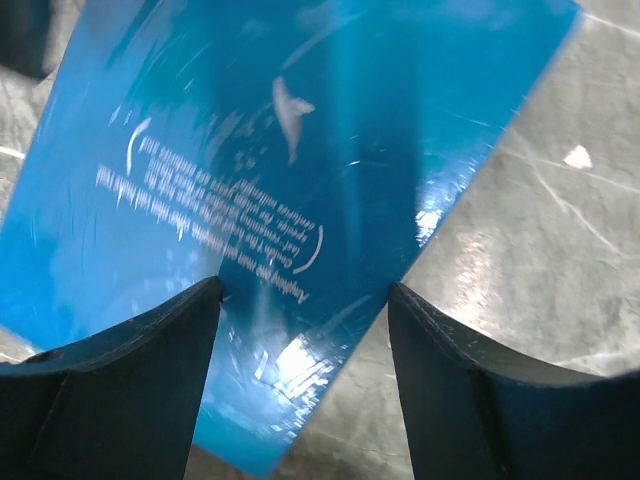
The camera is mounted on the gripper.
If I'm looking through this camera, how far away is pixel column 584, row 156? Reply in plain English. The z-distance from the camera to pixel column 584, row 156 is 15.3 cm.
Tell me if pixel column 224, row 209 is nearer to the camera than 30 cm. yes
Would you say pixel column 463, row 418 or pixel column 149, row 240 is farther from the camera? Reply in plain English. For pixel column 463, row 418 versus pixel column 149, row 240, the deeper object is pixel column 149, row 240.
